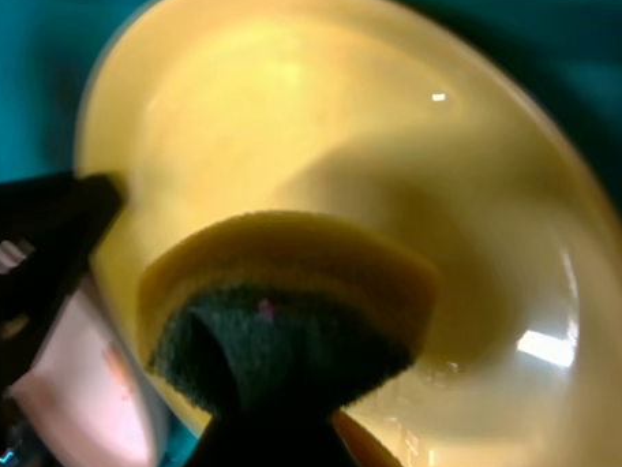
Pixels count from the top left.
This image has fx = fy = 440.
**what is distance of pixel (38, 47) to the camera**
191 mm.

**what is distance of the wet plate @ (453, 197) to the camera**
107 mm.

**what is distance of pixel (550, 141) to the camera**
93 mm.

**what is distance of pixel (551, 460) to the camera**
121 mm.

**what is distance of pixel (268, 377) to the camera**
68 mm.

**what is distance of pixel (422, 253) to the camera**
118 mm.

